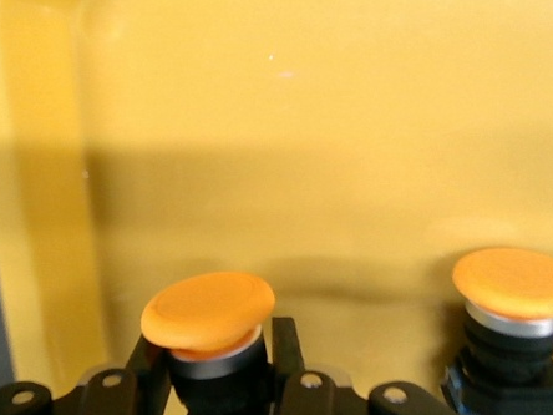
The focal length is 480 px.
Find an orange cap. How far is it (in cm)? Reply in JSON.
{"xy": [206, 315], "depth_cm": 13.1}
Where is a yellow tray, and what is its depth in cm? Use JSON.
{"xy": [324, 87], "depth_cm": 17.0}
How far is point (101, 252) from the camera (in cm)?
19.5
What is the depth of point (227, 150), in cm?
17.9
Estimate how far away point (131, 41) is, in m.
0.172
